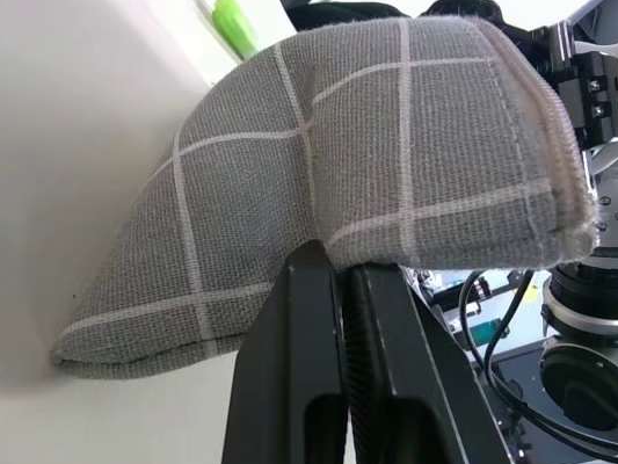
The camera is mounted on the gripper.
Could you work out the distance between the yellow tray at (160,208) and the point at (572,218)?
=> This photo doesn't show any yellow tray.
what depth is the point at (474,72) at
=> 10.5 cm.
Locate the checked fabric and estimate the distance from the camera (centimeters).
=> (389,138), 9.7 cm
